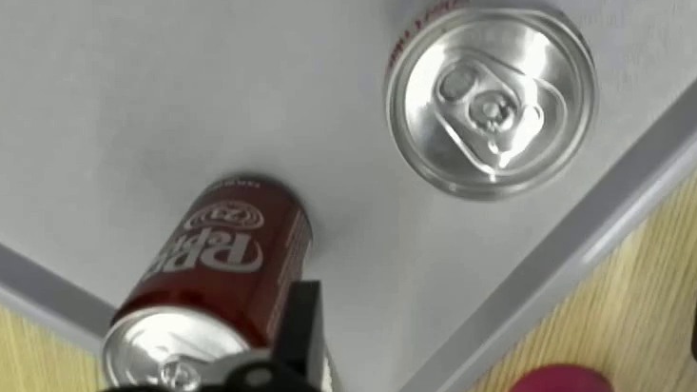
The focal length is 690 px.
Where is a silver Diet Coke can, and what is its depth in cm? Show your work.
Location: (489, 75)
Endpoints: (396, 142), (566, 17)
Apparent size = √((566 - 396)² + (142 - 17)²) = 211 px
Physical size ≈ 5.2 cm
Depth = focal length · physical size / apparent size = 690 · 5.2 / 211 = 17.0 cm
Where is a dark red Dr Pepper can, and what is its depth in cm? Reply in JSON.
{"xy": [202, 311], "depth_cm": 21.9}
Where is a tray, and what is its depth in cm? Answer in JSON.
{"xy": [117, 45], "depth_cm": 28.5}
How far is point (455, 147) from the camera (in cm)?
18.4
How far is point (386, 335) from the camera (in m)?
0.344
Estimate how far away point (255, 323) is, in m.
0.228
